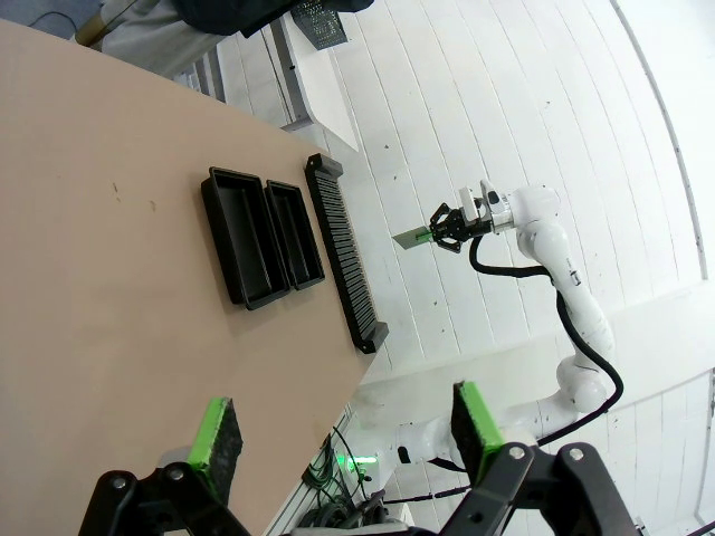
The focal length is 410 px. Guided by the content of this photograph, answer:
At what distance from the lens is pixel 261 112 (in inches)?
93.45

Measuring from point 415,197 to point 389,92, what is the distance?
23.70 inches

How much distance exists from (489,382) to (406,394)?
1.491 ft

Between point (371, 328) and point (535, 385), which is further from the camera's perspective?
point (535, 385)

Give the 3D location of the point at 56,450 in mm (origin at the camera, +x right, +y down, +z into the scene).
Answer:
(-217, 128, 214)

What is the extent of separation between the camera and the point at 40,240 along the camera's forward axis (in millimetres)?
250

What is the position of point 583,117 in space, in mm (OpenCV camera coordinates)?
(1191, -817, 1777)

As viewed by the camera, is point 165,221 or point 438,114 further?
point 438,114

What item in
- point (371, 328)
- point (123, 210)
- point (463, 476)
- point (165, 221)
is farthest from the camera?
point (463, 476)

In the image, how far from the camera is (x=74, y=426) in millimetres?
239

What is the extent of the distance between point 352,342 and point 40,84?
776 millimetres

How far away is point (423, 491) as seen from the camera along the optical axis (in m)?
2.134

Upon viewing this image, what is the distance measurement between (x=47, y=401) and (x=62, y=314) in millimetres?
71

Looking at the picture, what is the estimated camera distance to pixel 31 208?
245mm

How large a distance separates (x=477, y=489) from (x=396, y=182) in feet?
6.765

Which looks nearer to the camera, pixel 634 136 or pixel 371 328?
pixel 371 328

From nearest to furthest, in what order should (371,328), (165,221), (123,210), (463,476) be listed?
1. (123,210)
2. (165,221)
3. (371,328)
4. (463,476)

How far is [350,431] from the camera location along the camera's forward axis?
108.0 cm

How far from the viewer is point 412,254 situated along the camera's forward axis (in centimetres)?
205.8

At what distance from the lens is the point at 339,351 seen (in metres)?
0.811

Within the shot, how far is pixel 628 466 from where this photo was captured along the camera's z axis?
176.0 cm

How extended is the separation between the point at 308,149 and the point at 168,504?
96.3cm

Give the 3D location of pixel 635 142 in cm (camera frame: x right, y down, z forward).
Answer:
(146.7, -69.1, 169.3)
